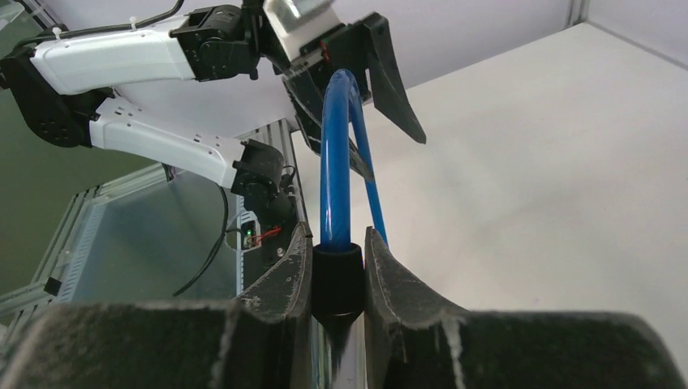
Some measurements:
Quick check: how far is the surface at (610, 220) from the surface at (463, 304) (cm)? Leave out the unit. 22.8
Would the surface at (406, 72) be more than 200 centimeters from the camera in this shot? nope
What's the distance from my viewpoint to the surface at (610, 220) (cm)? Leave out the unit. 45.8
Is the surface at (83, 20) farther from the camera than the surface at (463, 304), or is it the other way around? surface at (83, 20)
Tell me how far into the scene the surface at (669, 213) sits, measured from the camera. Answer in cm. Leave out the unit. 44.2
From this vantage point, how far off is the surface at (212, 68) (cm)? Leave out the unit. 38.5
